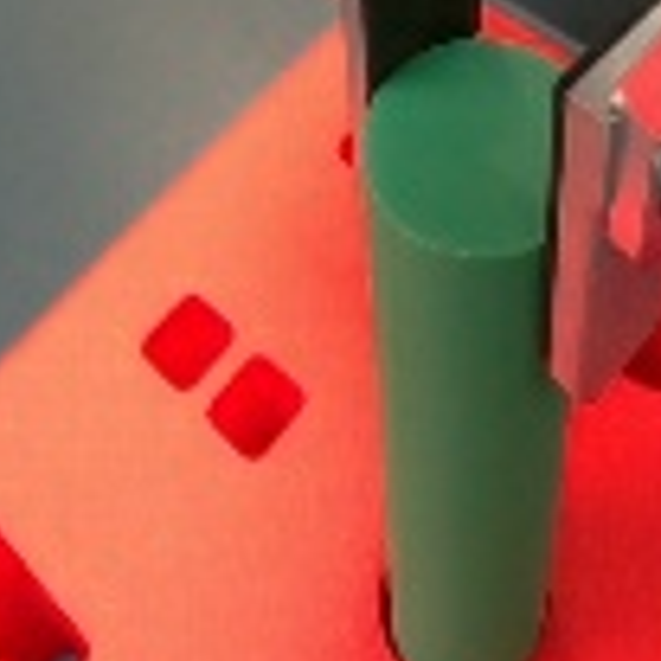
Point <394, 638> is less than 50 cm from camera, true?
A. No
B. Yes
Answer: B. Yes
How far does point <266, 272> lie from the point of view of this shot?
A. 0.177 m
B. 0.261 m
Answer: B. 0.261 m
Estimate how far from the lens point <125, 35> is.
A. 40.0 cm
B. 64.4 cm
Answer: A. 40.0 cm
